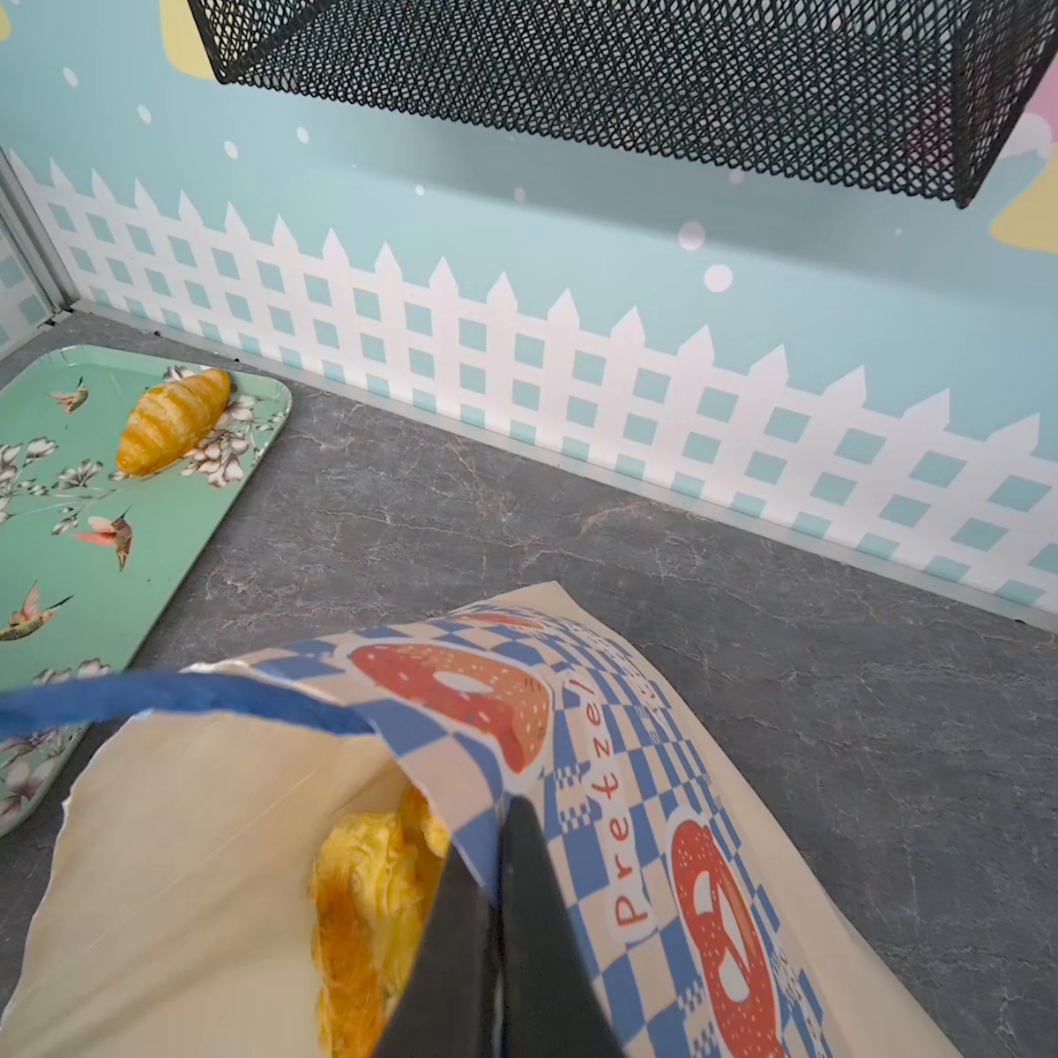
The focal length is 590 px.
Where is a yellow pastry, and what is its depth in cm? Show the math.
Position in the image: (175, 413)
Edges: (119, 469), (219, 369)
Span in the image = sqrt((219 - 119)^2 + (469 - 369)^2) = 141 px
True span ≈ 13.5 cm
Depth = focal length * true span / span in the image = 590 * 13.5 / 141 = 56.5 cm
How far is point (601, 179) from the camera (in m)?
0.443
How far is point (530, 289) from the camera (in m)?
0.527
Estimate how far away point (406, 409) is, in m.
0.668
